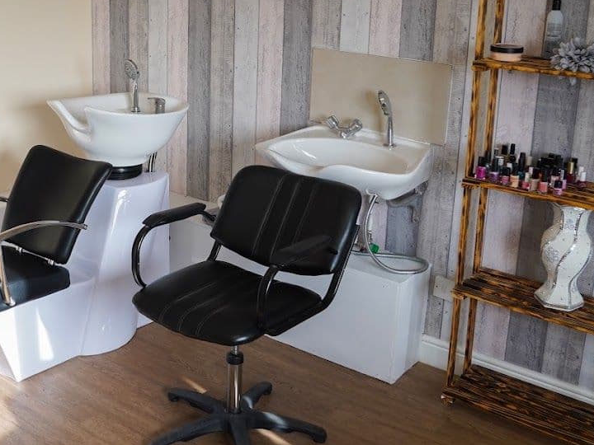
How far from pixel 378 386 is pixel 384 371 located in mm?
62

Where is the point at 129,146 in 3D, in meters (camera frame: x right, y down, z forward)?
(-0.67, -0.31, 3.48)

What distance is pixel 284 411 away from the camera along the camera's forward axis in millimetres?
3239

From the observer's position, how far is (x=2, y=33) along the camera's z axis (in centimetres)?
398

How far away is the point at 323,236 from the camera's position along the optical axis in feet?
9.48

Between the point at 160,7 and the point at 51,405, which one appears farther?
the point at 160,7

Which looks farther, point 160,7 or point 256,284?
point 160,7

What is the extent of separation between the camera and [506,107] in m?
3.24

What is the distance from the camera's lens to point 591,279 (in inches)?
126

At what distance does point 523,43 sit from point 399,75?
1.63ft

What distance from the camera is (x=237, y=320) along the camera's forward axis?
271 cm

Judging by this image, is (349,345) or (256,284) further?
(349,345)

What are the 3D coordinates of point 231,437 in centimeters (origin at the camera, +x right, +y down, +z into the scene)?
(-22, 72, 301)

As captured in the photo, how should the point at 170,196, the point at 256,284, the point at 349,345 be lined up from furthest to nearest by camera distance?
1. the point at 170,196
2. the point at 349,345
3. the point at 256,284

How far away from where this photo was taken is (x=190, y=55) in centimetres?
406

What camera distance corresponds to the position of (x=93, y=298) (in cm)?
347

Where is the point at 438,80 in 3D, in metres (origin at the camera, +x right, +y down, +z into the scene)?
(0.53, -0.54, 3.36)

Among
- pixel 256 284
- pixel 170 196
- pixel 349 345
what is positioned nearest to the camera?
pixel 256 284

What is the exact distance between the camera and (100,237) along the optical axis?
348 cm

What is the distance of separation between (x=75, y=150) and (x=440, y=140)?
6.63 feet

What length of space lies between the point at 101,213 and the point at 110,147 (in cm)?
27

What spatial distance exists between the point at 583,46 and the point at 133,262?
5.36 ft

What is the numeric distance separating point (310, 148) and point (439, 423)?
44.9 inches
